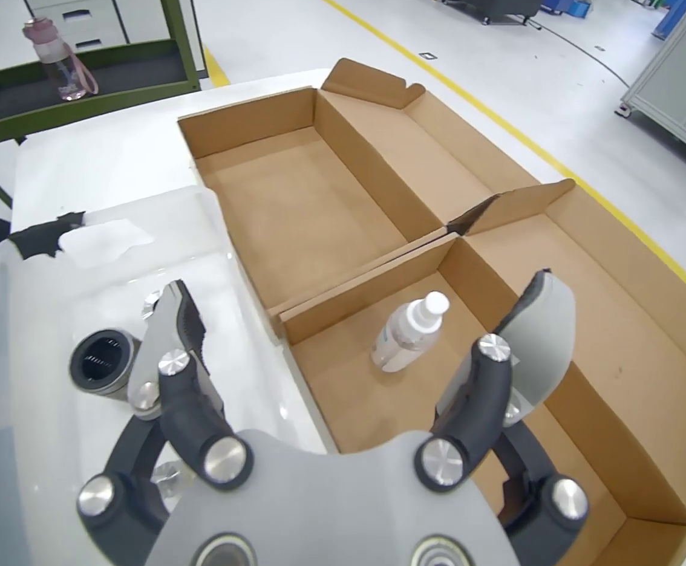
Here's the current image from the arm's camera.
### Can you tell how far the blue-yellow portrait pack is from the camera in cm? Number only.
Can't see any blue-yellow portrait pack.

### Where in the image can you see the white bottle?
(408, 332)

